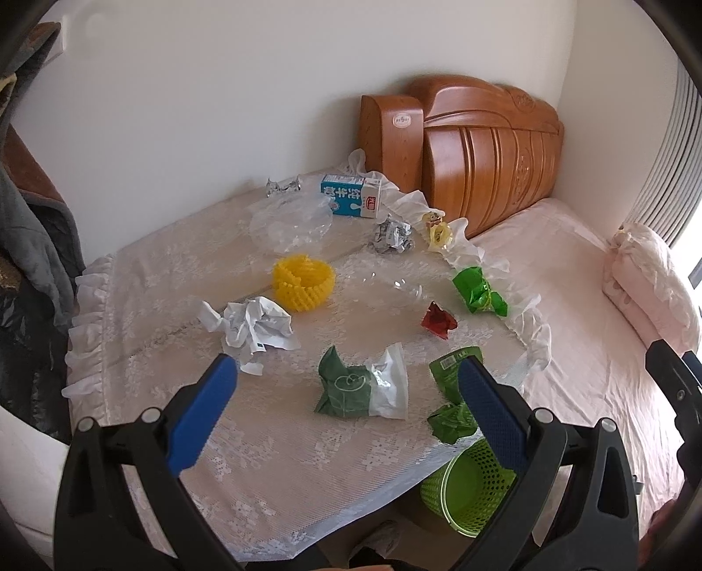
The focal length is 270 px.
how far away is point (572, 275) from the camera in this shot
86.9 cm

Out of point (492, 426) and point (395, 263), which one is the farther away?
point (395, 263)

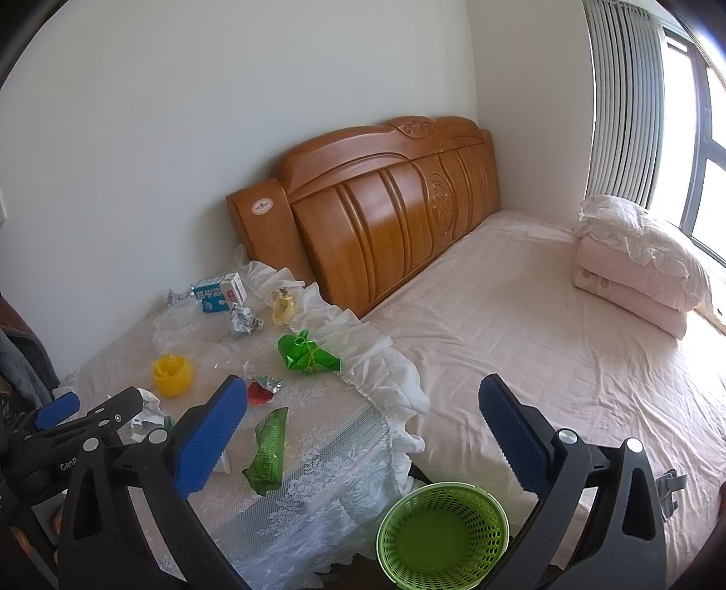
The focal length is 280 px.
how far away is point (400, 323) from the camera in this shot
88.8 cm

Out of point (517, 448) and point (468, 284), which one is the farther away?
point (468, 284)

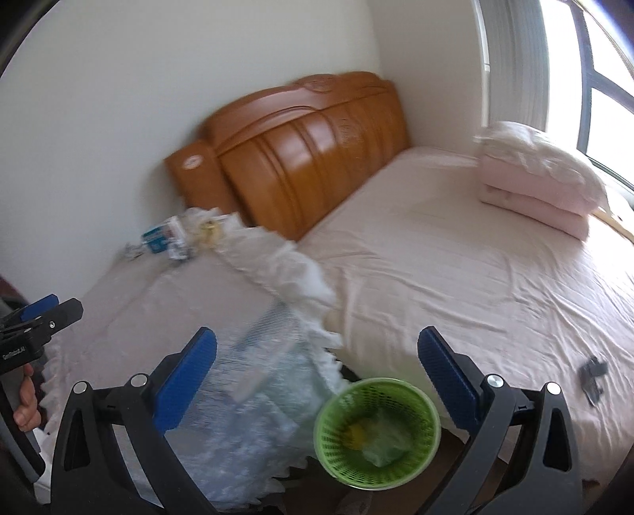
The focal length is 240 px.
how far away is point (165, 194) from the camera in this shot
67.1 cm

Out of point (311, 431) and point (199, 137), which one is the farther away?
point (199, 137)

